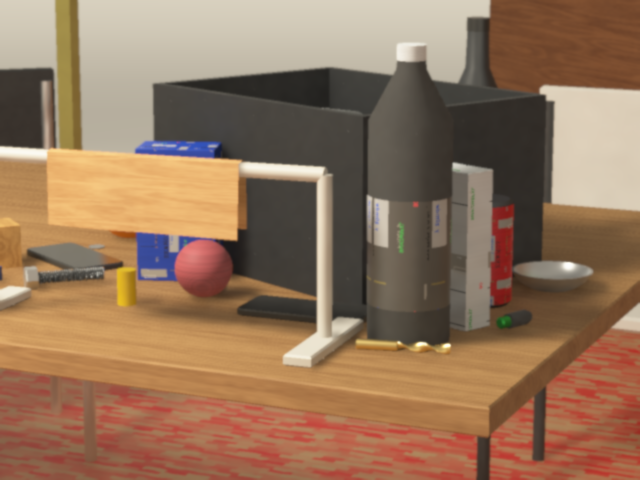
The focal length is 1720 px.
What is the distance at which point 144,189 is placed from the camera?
5.942 feet

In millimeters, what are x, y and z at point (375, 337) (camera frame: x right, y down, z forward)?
(58, 102, 1797)

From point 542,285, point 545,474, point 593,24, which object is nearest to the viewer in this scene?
point 542,285

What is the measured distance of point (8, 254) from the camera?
2140 millimetres

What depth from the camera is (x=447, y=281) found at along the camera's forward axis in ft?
5.872

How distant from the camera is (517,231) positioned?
6.857 feet

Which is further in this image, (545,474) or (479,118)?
(545,474)

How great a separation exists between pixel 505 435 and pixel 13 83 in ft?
4.688

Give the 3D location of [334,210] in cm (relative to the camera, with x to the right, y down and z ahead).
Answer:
(1.6, -3.4, 195.2)

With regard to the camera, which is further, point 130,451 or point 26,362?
point 130,451

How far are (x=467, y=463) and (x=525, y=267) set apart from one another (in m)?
1.868

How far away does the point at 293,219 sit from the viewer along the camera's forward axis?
2011 mm

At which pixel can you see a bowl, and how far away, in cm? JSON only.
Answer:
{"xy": [552, 275], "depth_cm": 207.5}

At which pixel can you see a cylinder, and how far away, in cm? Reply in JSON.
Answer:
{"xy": [126, 286], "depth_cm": 195.0}

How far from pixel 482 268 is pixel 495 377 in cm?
19.8

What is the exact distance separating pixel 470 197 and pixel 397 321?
158 millimetres

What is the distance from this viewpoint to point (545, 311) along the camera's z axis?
193.5 cm

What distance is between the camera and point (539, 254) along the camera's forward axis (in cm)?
212.3

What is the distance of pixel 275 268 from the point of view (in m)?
2.049
